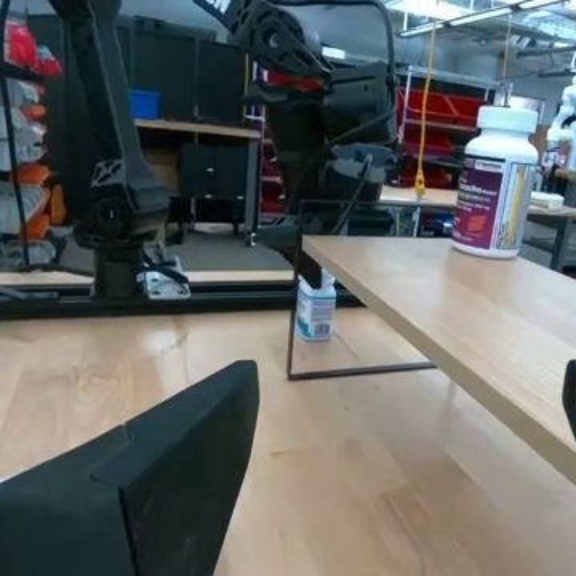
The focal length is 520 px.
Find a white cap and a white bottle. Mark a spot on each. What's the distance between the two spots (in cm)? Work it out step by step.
White cap: at (498, 117), depth ~ 44.8 cm
White bottle: at (503, 157), depth ~ 44.8 cm
Offset across the image ~ 3.5 cm
Depth offset = 44.8 - 44.8 = 0.0 cm
Total distance = sqrt(offset across the image**2 + depth offset**2) = sqrt(3.5**2 + 0.0**2) = 3.5 cm
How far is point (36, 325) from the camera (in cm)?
56.7
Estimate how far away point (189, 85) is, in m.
3.586
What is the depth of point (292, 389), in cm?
49.3
